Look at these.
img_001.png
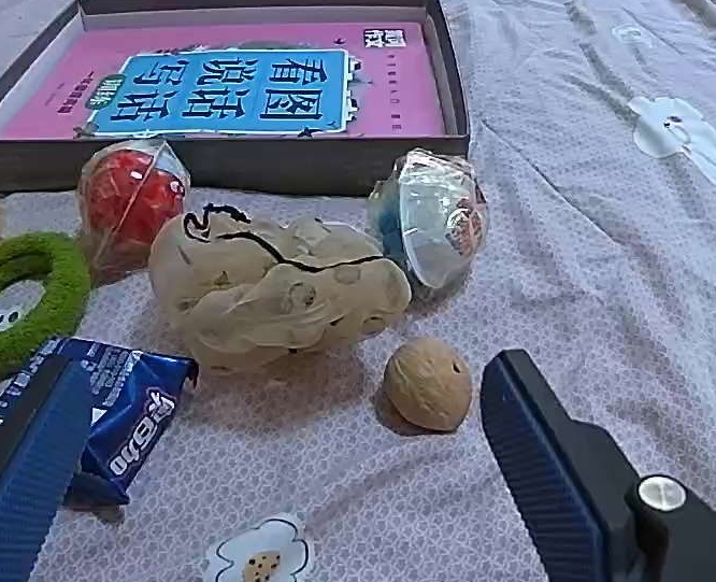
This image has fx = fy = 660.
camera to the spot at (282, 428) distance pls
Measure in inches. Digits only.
9.1
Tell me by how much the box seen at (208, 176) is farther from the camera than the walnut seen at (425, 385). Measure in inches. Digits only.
4.5
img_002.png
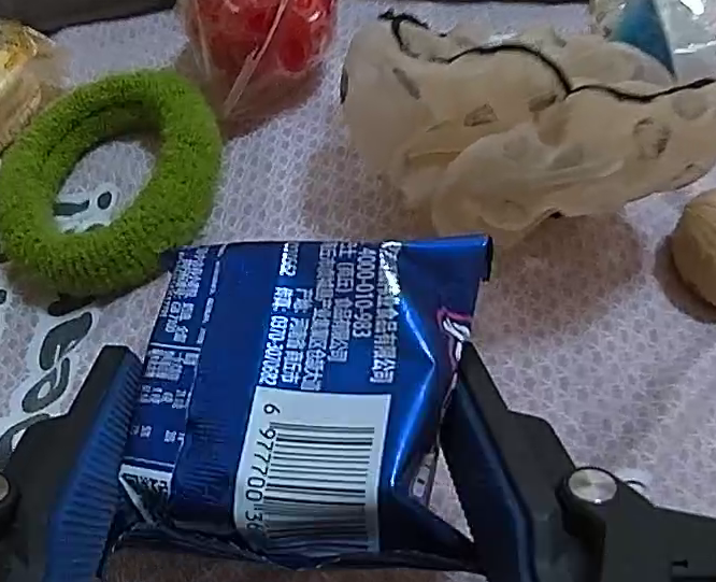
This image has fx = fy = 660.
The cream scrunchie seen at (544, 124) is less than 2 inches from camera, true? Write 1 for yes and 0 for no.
0
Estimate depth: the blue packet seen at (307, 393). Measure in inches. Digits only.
4.1
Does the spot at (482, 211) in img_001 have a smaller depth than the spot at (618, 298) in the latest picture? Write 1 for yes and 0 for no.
0
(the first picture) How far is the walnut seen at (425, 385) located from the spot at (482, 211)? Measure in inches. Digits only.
3.5
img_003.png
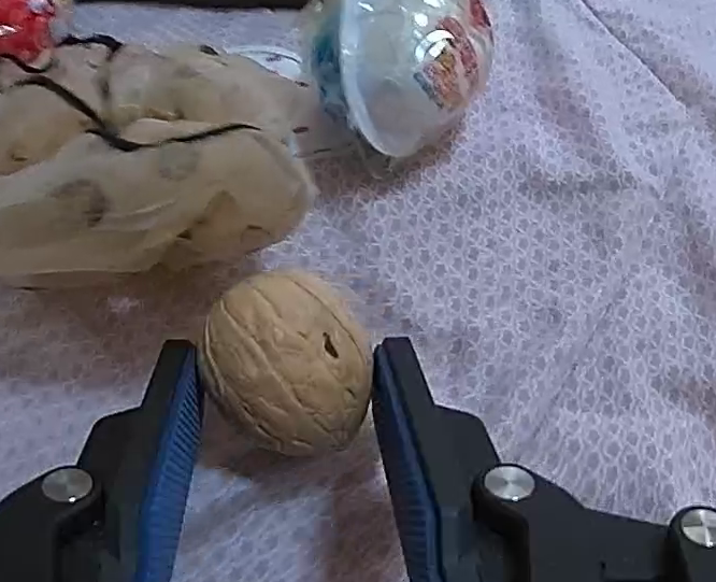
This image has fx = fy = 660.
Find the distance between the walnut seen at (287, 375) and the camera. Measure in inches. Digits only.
4.3
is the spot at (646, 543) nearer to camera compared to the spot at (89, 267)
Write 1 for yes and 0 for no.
1
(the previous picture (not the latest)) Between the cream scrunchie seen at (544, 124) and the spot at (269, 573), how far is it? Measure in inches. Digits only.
4.4
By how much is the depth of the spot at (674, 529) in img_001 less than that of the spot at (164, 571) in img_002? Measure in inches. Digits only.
2.3
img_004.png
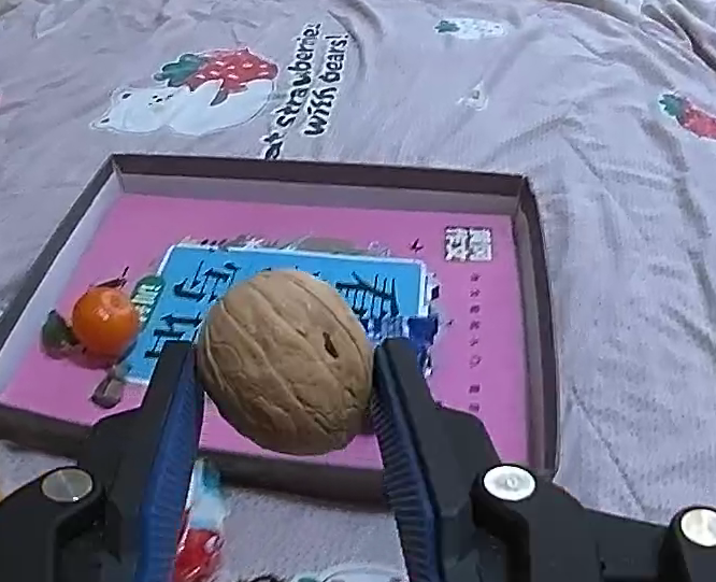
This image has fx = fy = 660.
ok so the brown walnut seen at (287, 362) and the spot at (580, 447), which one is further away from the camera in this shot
spot at (580, 447)
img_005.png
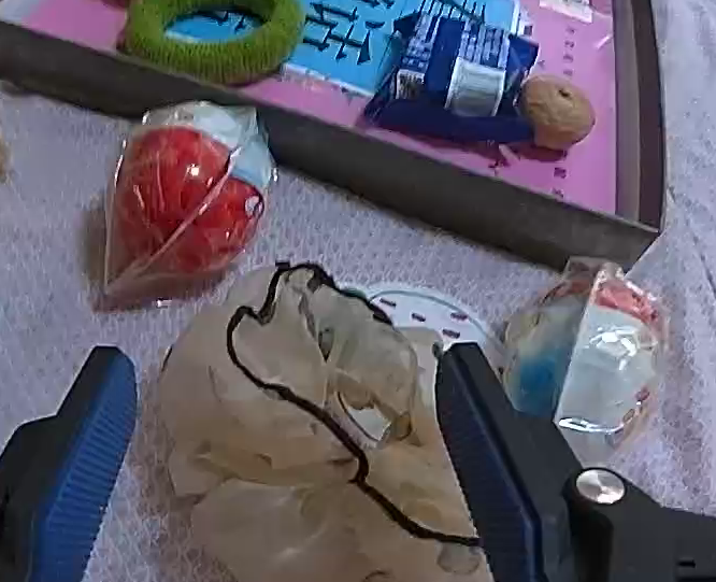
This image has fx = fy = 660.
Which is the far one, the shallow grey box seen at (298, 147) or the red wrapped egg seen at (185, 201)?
shallow grey box
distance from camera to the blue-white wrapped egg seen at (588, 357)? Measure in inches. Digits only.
6.8
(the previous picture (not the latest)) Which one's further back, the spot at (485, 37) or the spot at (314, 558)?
spot at (485, 37)
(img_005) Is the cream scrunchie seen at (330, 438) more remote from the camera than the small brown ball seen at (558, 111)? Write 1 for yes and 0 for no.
0
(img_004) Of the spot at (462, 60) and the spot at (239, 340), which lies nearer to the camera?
spot at (239, 340)
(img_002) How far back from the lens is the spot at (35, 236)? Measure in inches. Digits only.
6.6
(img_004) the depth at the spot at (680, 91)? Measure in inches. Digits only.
21.8
